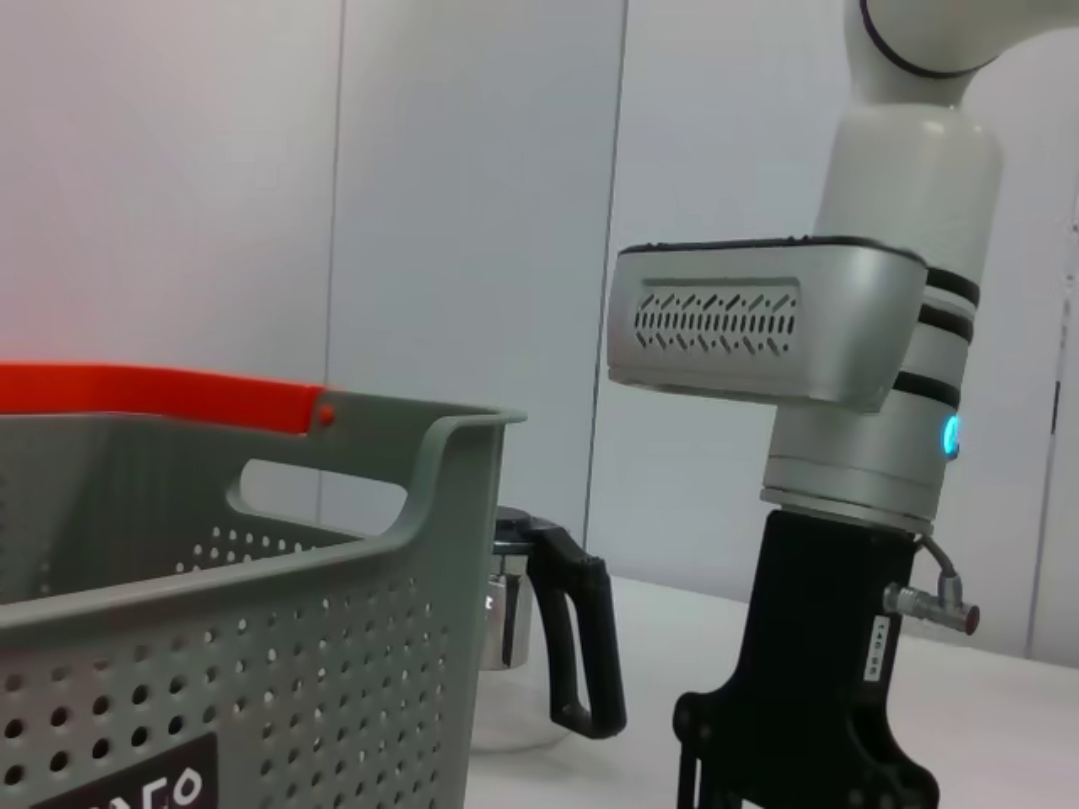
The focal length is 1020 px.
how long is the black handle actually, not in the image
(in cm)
10.7
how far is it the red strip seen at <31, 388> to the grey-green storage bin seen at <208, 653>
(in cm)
26.9
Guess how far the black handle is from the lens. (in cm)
52.9
